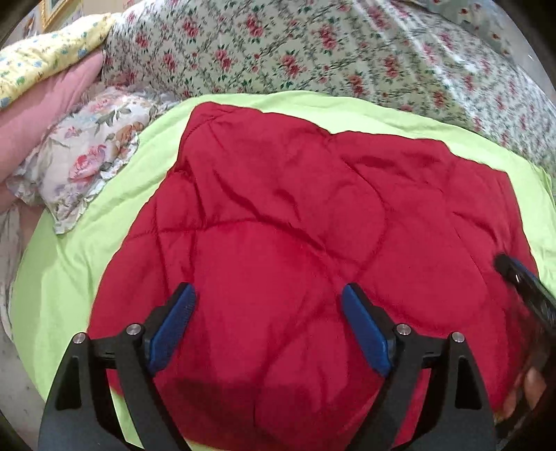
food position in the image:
not in frame
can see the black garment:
no
point (379, 177) depth from viewpoint:
16.3 cm
depth at point (398, 322):
9.4 cm
